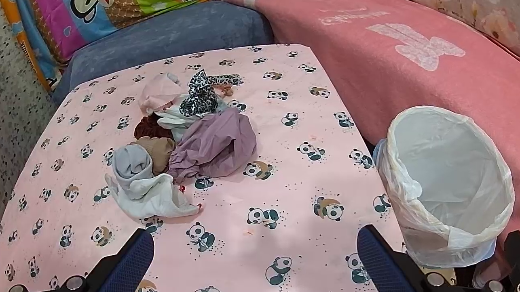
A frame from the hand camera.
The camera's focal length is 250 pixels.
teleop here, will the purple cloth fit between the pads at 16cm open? Yes.
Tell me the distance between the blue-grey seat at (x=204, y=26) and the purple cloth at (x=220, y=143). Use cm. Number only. 64.1
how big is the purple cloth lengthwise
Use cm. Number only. 11.3
